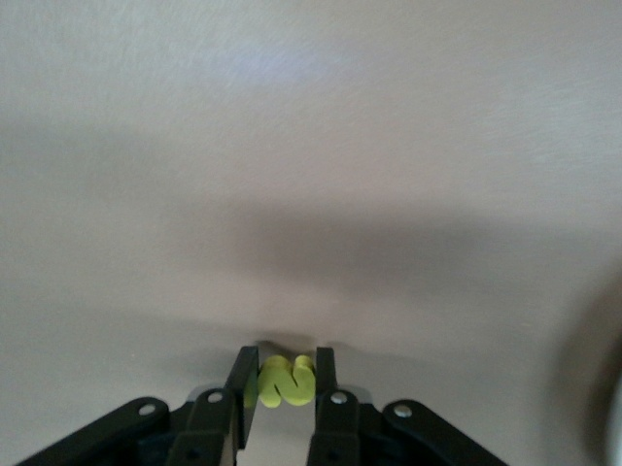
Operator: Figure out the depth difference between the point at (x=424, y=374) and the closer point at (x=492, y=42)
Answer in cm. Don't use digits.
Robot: Three centimetres
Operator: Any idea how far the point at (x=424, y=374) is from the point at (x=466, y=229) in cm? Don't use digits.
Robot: Seven centimetres
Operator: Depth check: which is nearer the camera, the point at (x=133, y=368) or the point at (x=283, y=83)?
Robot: The point at (x=283, y=83)
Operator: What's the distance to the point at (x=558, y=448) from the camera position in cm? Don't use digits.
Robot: Eighteen centimetres
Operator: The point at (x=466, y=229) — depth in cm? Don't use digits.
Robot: Fifteen centimetres
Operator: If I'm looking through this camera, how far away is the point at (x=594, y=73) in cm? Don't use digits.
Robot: Fourteen centimetres
